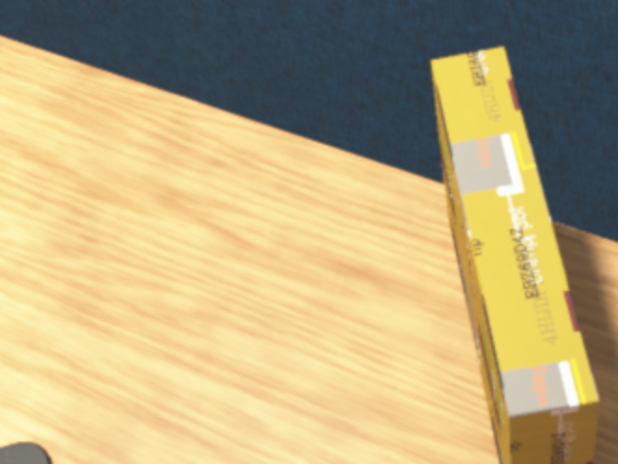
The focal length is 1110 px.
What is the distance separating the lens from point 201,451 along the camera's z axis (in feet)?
2.85

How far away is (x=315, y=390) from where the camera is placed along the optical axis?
881mm

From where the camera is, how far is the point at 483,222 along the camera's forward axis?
70.8 centimetres

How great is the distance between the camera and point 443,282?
0.92 metres

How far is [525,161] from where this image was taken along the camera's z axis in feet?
2.39

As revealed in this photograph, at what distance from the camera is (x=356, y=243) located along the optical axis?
0.95m
